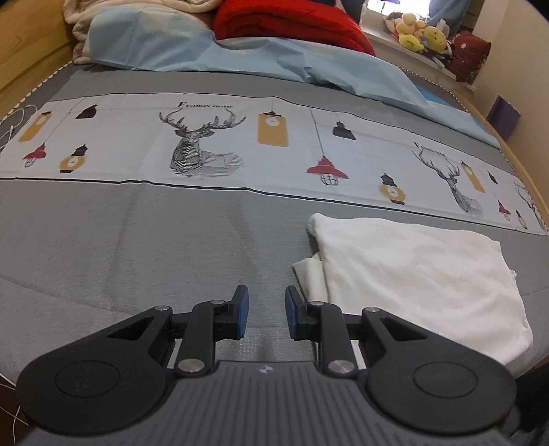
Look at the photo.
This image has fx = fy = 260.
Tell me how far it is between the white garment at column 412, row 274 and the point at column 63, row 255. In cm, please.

53.8 cm

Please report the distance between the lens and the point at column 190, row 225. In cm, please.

35.4 cm

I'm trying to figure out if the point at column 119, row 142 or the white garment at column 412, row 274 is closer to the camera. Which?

The white garment at column 412, row 274

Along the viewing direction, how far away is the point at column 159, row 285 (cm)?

29.9 cm

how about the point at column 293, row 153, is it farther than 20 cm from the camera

Yes

